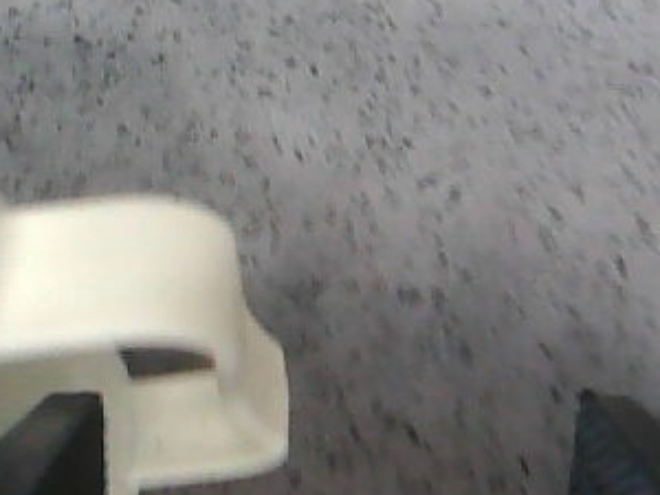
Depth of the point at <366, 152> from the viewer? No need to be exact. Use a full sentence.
The distance between the lens and the point at <366, 152> is 9 inches.
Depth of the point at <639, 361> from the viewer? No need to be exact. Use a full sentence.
The distance between the lens and the point at <639, 361> is 8 inches.
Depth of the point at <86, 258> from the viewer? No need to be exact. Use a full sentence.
The distance between the lens and the point at <86, 258> is 5 inches.
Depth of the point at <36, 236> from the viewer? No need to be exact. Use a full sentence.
The distance between the lens and the point at <36, 236> is 5 inches.
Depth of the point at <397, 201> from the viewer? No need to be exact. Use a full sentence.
The distance between the lens and the point at <397, 201> is 9 inches.
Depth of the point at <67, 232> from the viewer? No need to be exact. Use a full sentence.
The distance between the lens and the point at <67, 232> is 5 inches.
